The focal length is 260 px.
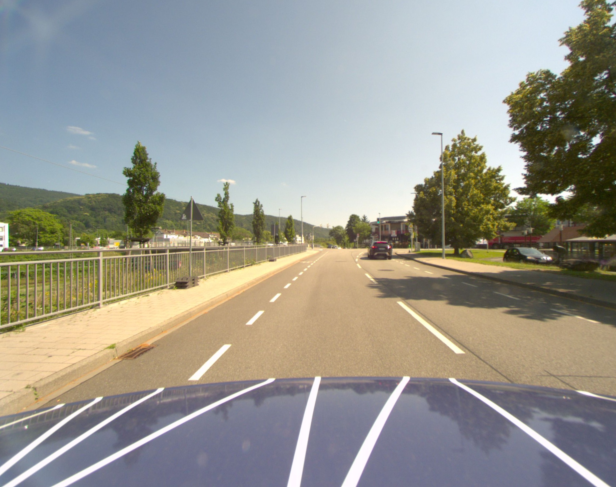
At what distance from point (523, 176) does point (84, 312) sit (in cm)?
1382

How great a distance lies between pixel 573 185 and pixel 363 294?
7.97 metres

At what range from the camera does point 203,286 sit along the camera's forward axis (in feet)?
31.6

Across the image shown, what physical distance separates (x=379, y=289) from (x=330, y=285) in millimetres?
1875

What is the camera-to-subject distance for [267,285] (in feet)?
35.3

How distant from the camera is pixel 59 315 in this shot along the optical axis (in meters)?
5.25

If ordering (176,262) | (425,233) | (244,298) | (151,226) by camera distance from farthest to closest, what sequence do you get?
(425,233) > (151,226) > (176,262) > (244,298)

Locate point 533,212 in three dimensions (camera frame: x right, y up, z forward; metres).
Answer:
(50.21, 6.88, 56.39)

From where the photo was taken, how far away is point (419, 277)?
1164cm

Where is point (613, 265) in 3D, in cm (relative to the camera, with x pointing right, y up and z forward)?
(1819, -131, 1483)

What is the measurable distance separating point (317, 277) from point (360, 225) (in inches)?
2547

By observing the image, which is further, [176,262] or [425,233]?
[425,233]

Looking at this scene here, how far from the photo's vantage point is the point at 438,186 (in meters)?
27.4

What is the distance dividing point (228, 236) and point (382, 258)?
15.1 meters

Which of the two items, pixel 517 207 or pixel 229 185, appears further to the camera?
pixel 517 207

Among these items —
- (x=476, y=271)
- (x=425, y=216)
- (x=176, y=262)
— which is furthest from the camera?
(x=425, y=216)

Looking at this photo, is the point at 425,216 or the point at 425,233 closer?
the point at 425,216

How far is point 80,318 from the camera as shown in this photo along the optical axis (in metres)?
5.83

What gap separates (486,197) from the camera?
88.0ft

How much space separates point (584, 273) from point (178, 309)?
16.3 meters

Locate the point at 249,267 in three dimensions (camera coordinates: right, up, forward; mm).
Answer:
(-3670, -1550, 16777)

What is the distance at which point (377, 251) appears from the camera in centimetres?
2230

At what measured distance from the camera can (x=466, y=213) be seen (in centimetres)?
2283
